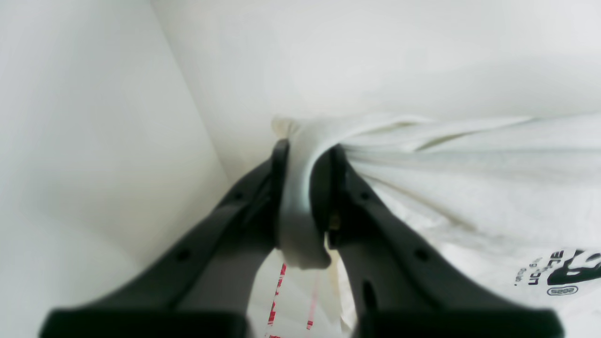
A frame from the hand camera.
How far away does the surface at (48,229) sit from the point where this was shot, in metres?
~0.357 metres
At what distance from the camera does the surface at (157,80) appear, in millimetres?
~509 millimetres
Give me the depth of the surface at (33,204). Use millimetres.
~339 millimetres
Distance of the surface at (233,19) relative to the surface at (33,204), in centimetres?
~42.3 centimetres
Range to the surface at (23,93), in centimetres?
~32.3 centimetres
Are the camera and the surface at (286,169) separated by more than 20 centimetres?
No
